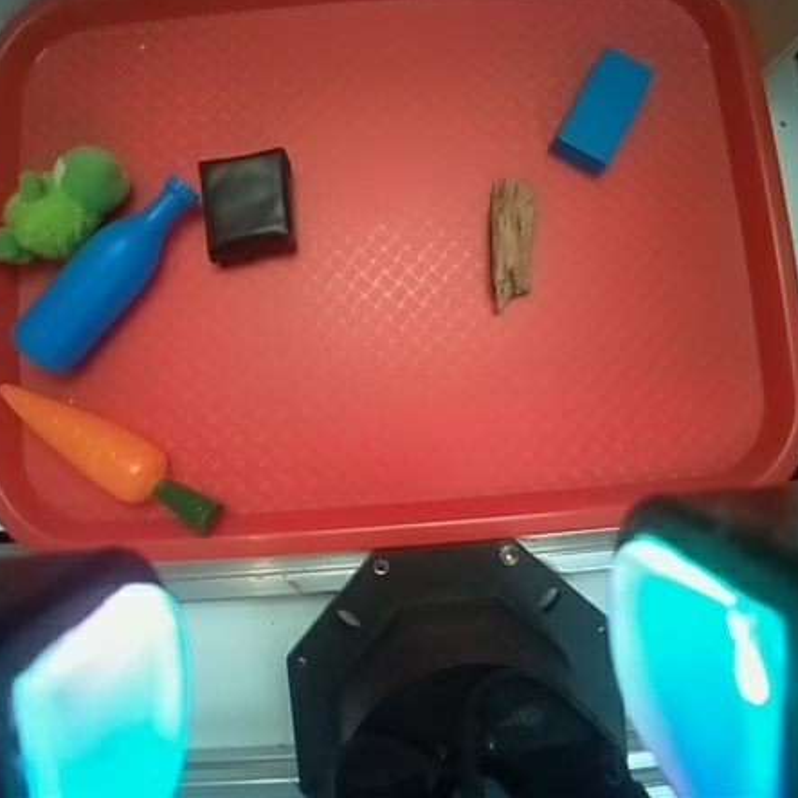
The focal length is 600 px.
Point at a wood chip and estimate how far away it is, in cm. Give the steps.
Position in the image: (510, 240)
Opposite edges: (512, 179), (512, 298)
Size in pixels = 298 - 179 = 119 px
Physical size ~ 6.4 cm
Distance = focal length * physical size / size in pixels = 600 * 6.4 / 119 = 32.3 cm
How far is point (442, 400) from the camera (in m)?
0.31
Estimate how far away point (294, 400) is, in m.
0.31
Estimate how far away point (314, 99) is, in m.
0.32
